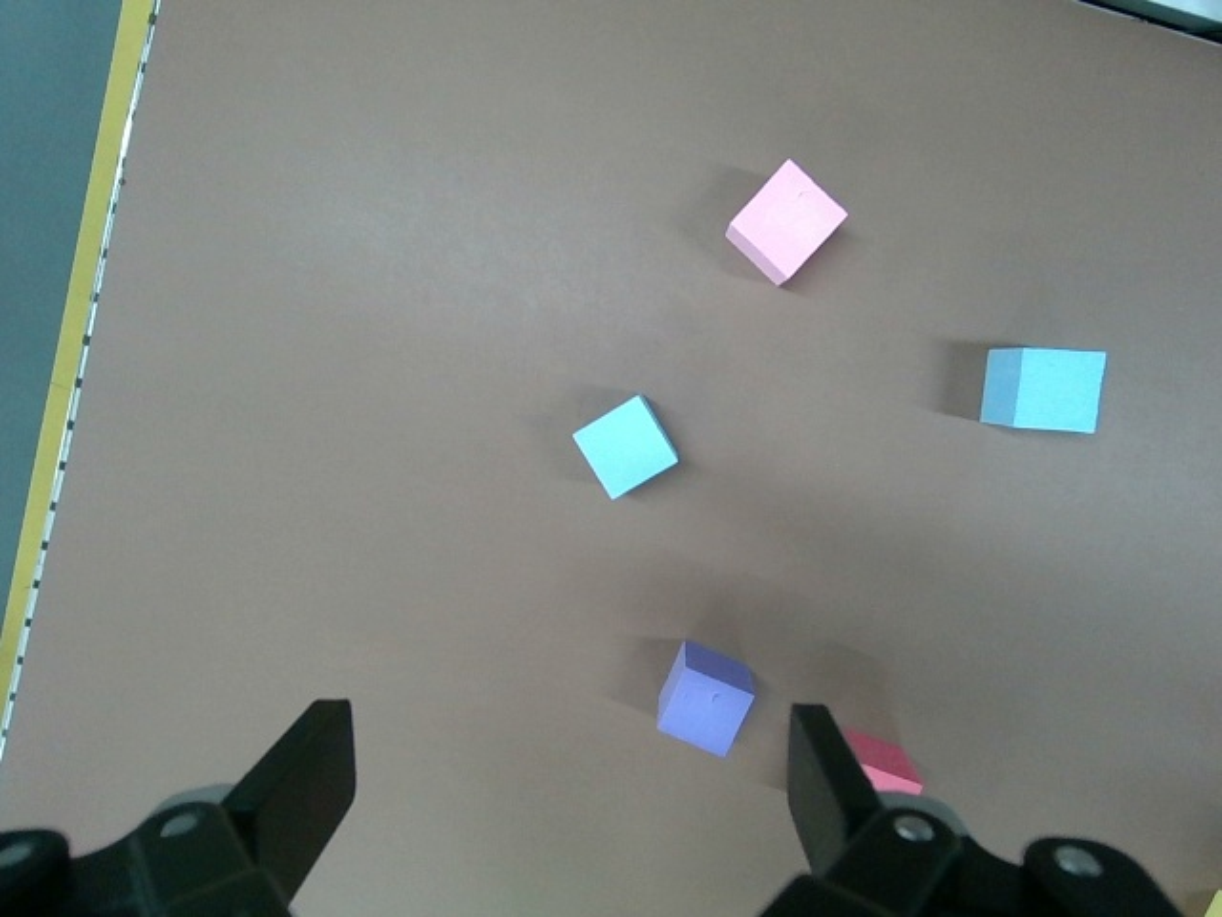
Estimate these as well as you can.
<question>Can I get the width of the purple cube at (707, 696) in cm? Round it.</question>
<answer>7</answer>
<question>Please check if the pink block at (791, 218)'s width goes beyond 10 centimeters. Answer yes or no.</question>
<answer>No</answer>
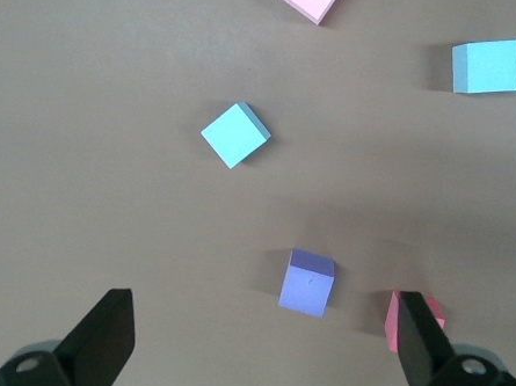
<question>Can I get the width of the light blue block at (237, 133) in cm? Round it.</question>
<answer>7</answer>
